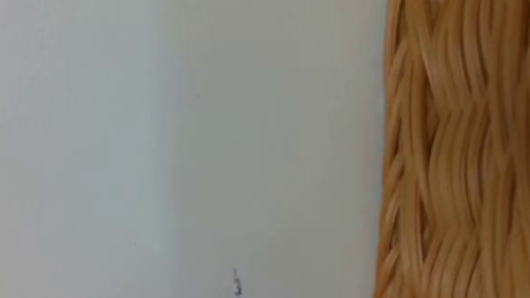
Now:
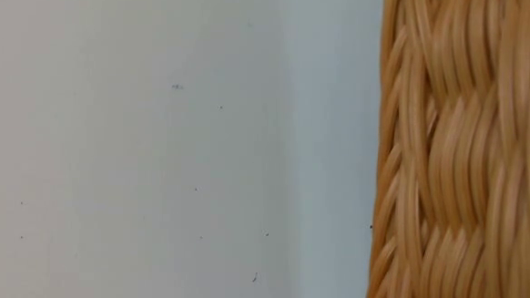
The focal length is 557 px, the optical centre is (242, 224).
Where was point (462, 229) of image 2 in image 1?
moved
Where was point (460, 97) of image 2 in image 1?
moved
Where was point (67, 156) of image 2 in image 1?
out of view
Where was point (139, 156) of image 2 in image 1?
out of view
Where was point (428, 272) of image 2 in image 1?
moved
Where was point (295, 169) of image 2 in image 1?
out of view
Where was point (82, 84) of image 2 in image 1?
out of view
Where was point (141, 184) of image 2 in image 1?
out of view
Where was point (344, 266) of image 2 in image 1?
out of view
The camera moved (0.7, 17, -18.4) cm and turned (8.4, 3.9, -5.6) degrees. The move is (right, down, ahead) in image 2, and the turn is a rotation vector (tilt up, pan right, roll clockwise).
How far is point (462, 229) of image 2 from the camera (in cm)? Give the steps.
Match in image 1: it moved, so can't triangulate
Depth by eye ≈ 9.6 cm
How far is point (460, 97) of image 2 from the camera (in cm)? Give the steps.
Match in image 1: it moved, so can't triangulate
Depth by eye ≈ 9.7 cm
